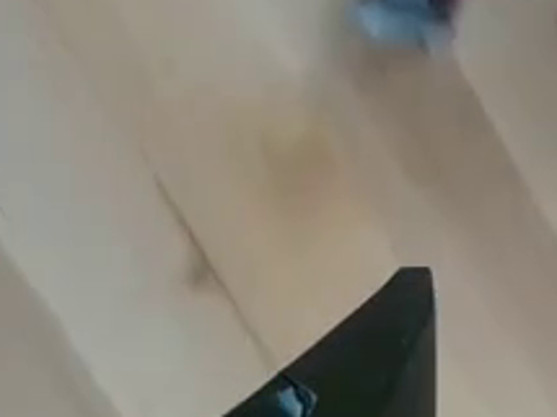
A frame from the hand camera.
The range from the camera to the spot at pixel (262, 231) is 24.7 cm.
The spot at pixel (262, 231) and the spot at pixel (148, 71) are 5.4 cm apart.
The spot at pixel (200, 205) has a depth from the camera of 24.9 cm.
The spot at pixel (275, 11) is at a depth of 23.7 cm.
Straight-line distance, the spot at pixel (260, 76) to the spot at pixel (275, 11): 1.8 cm.
